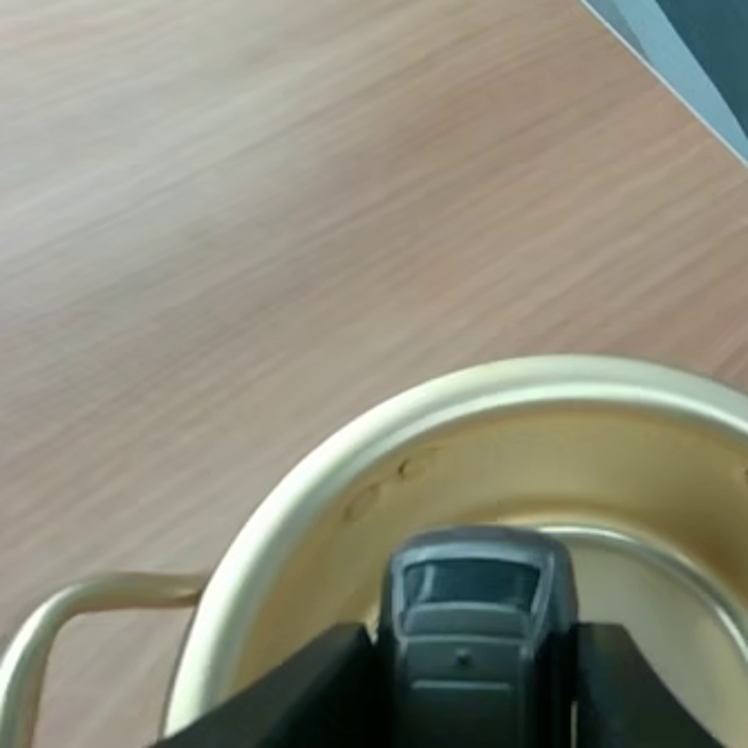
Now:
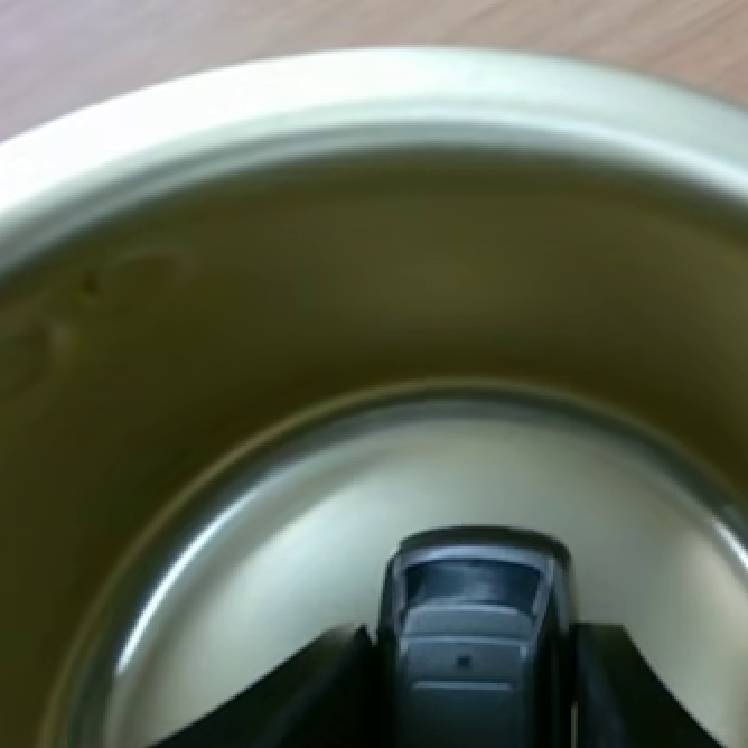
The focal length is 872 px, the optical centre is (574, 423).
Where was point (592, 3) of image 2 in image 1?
[620, 288]
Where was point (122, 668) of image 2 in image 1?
hidden
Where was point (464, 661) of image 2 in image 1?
moved
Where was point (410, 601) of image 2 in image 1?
on the gripper
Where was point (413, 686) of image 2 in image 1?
on the gripper
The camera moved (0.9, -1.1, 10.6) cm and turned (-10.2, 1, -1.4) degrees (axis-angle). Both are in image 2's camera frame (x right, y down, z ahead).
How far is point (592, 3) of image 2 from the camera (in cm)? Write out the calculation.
Match in image 1: (620, 288)
Lens distortion: small
Corrected for the turn = (620, 288) rotated by (10.2, -1, 1.4) degrees = (612, 124)
Shift in y = 124 − 3 = 121 px
Pixels from centre = 124 − 423 = -299 px
Depth = (focal length × move down − pixels from centre × move ahead) / shift = (872 × (-1.1) − (-299) × 10.6) / 121 = (-959.2 − (-3169.4)) / 121 = 2210.2 / 121 = 18.3 cm
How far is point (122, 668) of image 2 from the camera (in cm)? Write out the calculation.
Match in image 1: hidden, so can't triangulate
Depth ≈ 13.7 cm
